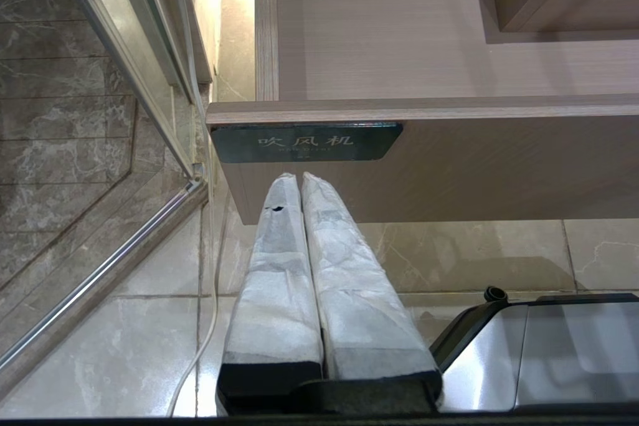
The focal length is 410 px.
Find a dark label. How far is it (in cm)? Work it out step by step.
Location: (306, 142)
Edges: (214, 144), (395, 140)
Size in pixels = sqrt((395 - 214)^2 + (144 - 140)^2) = 181 px
True size ≈ 9.8 cm
Depth = focal length * true size / size in pixels = 410 * 9.8 / 181 = 22.2 cm
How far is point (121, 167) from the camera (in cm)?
62.0
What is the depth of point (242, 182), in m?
0.265
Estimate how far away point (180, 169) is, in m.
0.598
